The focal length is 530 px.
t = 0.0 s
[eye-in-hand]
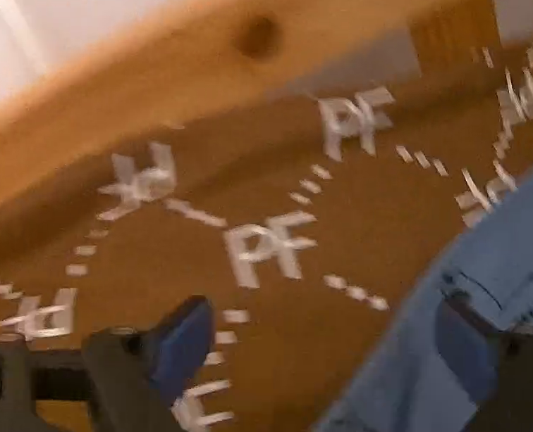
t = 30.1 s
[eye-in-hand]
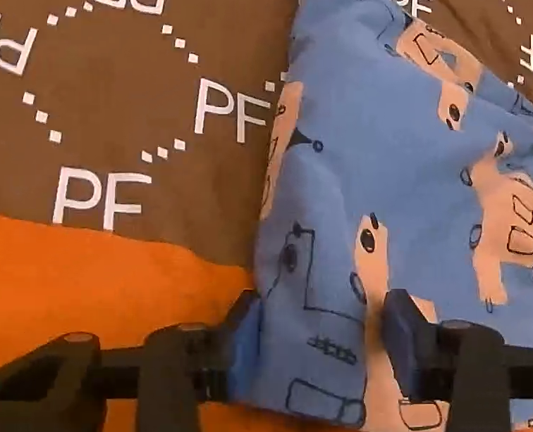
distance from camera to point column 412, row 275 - 7.0 in
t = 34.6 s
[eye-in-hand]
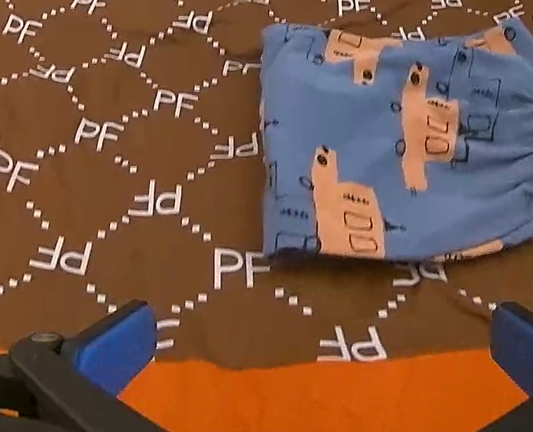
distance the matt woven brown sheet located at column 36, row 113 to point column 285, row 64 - 6.9 in
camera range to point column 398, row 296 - 10.5 in
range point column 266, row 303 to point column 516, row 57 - 9.3 in
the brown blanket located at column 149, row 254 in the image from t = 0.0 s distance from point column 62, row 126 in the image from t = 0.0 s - 3.3 in
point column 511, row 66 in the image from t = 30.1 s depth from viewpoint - 11.3 in
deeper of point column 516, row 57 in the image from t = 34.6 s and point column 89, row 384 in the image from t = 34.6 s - point column 516, row 57 in the image from t = 34.6 s
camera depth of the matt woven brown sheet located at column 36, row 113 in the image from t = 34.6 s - 13.1 in
